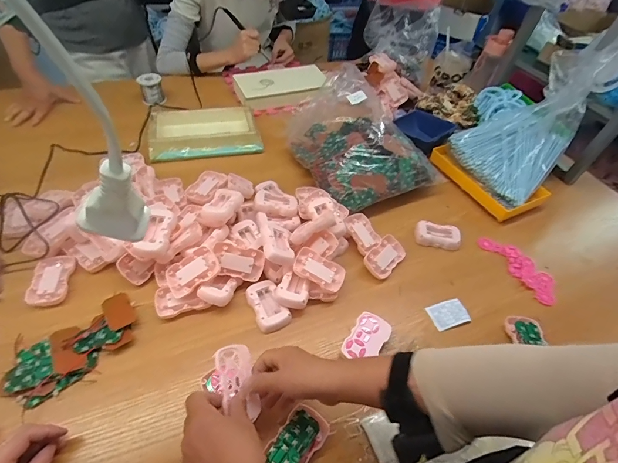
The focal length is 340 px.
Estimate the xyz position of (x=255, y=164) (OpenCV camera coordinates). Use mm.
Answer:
(-146, -181, 909)

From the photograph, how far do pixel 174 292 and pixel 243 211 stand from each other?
234 mm

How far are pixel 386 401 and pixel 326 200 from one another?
0.413 metres

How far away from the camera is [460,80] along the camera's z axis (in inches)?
44.77

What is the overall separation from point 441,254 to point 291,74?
29.11 inches

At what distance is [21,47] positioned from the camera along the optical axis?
0.900m

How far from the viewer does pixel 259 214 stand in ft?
2.286

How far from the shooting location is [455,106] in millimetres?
1022

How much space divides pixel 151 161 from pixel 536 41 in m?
1.880

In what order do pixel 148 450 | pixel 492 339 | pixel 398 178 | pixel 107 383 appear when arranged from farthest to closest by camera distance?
pixel 398 178
pixel 492 339
pixel 107 383
pixel 148 450

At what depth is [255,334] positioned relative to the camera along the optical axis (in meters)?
0.555

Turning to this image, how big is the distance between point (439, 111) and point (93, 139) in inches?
40.27

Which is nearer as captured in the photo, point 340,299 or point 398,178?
point 340,299

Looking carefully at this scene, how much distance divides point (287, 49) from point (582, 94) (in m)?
0.888

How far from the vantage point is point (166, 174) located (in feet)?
2.919

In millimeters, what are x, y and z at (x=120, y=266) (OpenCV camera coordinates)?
(-325, 61, 583)

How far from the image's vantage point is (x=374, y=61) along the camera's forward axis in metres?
1.118

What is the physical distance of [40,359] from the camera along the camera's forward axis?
0.500m

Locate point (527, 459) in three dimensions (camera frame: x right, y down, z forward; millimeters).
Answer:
(131, 136, 201)

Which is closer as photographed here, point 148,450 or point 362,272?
point 148,450

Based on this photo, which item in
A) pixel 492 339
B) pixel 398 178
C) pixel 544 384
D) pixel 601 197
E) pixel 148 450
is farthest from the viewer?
pixel 601 197

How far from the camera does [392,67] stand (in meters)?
1.129

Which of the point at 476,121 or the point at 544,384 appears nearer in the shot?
the point at 544,384
